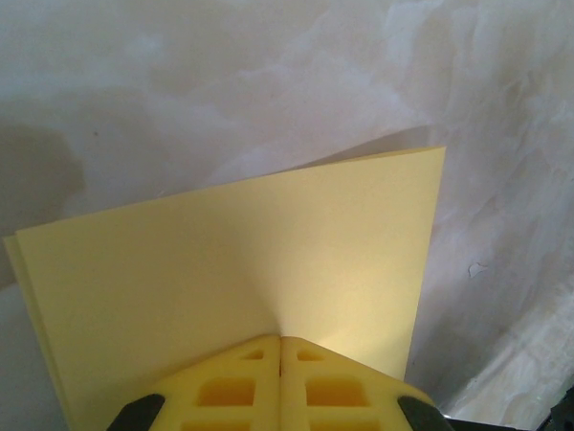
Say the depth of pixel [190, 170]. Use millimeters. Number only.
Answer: 67
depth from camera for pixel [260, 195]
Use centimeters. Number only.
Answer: 7.6
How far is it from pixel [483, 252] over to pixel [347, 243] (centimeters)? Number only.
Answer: 8.4
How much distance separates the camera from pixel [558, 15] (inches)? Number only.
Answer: 5.3
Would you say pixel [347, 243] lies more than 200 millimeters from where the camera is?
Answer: No.
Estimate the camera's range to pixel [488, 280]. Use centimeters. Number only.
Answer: 16.4
